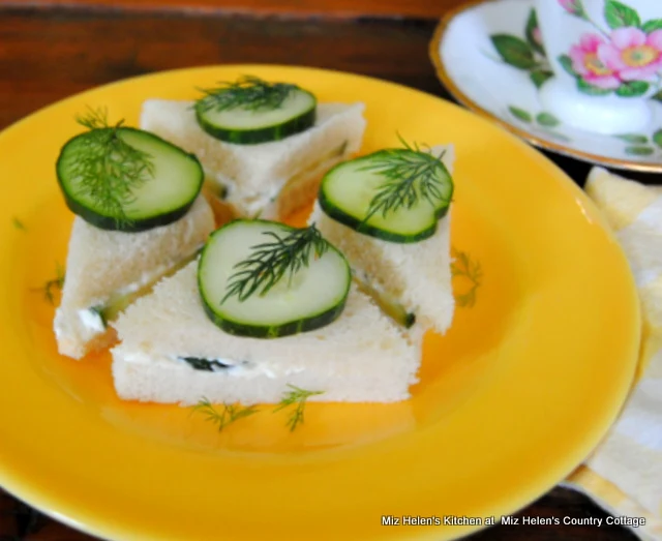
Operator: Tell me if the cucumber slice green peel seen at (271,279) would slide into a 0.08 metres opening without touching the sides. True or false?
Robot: true
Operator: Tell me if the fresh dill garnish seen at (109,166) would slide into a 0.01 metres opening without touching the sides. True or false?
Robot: false
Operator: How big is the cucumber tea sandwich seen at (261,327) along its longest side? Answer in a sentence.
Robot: That's around 0.092 metres.
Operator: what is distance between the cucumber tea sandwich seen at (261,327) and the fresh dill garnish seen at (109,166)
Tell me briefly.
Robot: approx 0.085 metres
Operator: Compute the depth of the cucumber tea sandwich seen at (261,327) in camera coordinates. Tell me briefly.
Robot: Roughly 0.297 metres.
